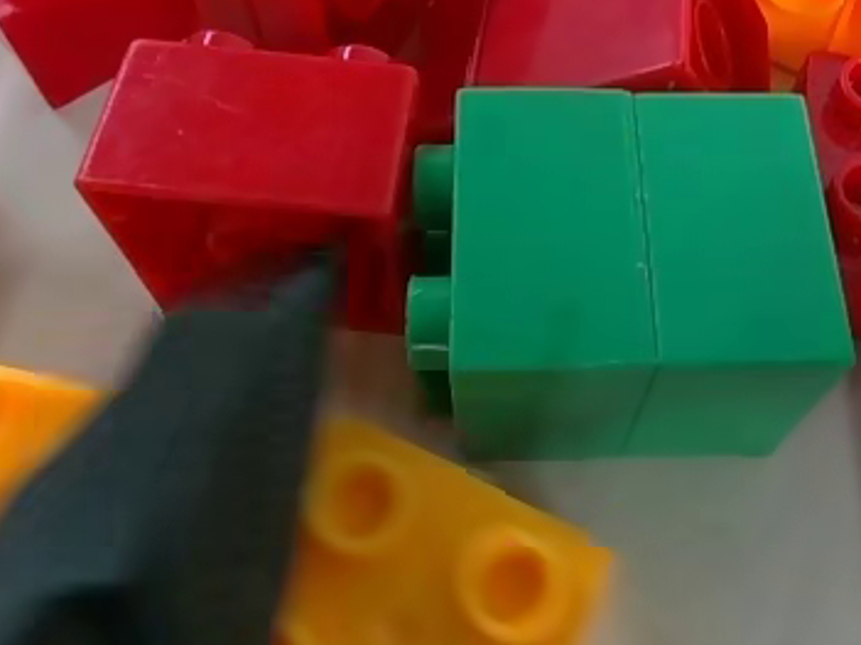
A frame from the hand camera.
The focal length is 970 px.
The distance between the lens and the green block seen at (749, 302) is 89 mm.
End to end, the green block seen at (749, 302) spans about 38 mm.
The real width of the green block seen at (749, 302) is roughly 18 mm.
